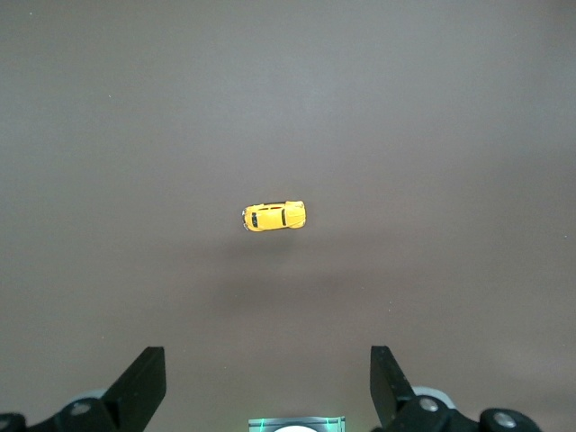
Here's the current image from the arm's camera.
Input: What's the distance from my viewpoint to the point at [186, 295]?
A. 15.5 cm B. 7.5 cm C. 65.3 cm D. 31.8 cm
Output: C
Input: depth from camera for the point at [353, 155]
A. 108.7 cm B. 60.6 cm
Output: B
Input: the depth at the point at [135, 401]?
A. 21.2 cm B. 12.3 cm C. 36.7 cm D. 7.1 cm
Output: B
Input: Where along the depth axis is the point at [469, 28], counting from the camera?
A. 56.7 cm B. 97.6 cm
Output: A
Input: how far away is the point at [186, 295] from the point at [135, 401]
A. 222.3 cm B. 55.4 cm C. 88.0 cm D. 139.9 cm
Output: B
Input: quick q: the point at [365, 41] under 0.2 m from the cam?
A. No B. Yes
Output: A
